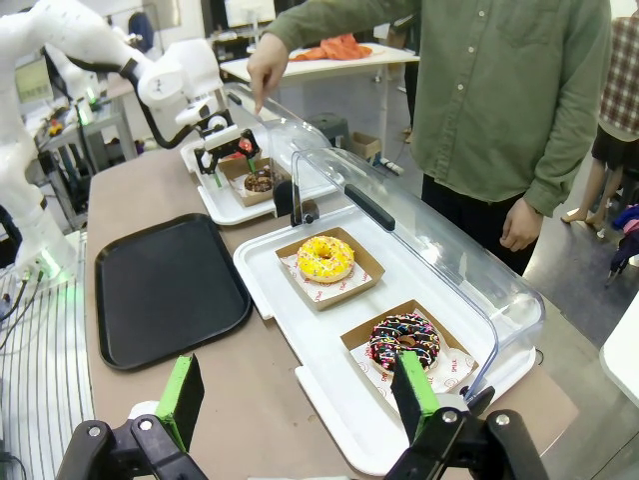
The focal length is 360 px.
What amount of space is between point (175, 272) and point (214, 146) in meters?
0.258

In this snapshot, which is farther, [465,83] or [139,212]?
[139,212]

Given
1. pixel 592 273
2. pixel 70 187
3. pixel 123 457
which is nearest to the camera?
pixel 123 457

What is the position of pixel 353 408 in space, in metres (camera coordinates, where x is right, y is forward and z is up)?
(0.049, 0.416, -0.192)

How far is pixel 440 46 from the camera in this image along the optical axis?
22.00 inches

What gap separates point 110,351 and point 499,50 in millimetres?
782

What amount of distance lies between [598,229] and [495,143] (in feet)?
5.915

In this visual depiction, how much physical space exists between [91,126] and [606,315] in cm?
309.5

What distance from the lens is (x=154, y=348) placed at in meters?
0.494

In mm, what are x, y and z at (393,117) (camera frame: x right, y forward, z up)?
(714, 3065, 1197)

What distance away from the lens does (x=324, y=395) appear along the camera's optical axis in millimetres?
422

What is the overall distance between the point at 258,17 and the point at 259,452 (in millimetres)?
3400

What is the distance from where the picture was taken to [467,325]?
47.3 cm

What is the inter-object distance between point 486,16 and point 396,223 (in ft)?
1.336

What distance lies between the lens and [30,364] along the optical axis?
60.0cm

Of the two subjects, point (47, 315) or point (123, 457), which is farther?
point (47, 315)

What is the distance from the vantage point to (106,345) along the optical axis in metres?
0.502

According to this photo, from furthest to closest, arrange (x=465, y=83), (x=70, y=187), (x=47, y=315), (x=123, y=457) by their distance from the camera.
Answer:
(x=70, y=187)
(x=47, y=315)
(x=465, y=83)
(x=123, y=457)

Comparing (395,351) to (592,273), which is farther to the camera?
(592,273)

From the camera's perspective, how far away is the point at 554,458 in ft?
3.096

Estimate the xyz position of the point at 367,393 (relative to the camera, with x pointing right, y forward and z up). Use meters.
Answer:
(0.067, 0.427, -0.176)

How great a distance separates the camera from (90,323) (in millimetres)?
540

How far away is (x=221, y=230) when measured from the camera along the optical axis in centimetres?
69.9
